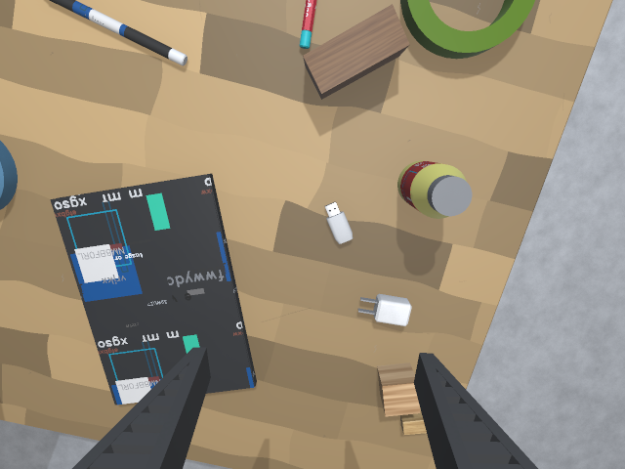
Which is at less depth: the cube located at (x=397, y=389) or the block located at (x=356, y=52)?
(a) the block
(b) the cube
(a)

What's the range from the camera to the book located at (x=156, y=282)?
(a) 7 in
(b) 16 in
(b)

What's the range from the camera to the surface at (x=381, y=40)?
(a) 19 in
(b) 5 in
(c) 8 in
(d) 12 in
(d)

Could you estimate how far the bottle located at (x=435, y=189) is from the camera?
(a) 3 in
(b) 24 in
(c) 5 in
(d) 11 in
(d)

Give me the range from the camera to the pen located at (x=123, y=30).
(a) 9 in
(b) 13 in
(b)

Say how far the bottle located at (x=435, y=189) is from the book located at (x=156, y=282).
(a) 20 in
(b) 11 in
(b)

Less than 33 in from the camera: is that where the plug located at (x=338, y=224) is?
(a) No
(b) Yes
(b)

